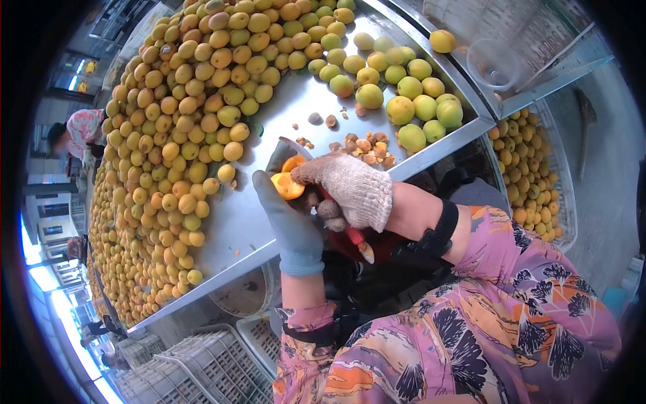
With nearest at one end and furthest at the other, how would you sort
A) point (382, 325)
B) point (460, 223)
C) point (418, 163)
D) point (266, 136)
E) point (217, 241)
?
point (460, 223), point (382, 325), point (418, 163), point (266, 136), point (217, 241)

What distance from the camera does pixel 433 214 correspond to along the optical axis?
20.1cm

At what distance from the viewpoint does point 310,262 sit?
0.804ft

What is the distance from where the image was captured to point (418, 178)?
626 mm

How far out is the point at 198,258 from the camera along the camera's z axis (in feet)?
1.455

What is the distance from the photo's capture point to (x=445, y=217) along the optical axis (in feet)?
0.664

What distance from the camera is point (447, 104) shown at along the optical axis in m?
0.250

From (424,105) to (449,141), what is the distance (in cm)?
7.3

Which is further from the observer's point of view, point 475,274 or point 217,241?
point 217,241

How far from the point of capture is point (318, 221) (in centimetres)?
28.1

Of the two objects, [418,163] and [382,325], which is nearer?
[382,325]

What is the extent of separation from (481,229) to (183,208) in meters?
0.525

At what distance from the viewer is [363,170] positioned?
8.20 inches

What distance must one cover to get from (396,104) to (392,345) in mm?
338

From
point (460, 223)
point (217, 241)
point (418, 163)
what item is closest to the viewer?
point (460, 223)

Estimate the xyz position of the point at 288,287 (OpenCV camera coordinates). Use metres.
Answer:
(-0.065, 0.104, 0.255)

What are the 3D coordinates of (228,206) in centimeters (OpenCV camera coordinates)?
(-23.9, -0.4, 40.8)

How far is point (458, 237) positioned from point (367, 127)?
0.246m

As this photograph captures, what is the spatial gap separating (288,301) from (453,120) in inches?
14.16

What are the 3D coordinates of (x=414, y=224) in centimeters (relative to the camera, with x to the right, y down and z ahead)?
(8.2, 1.7, 21.0)

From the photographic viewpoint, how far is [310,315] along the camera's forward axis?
0.249m

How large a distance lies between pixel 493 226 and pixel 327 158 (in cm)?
20.6
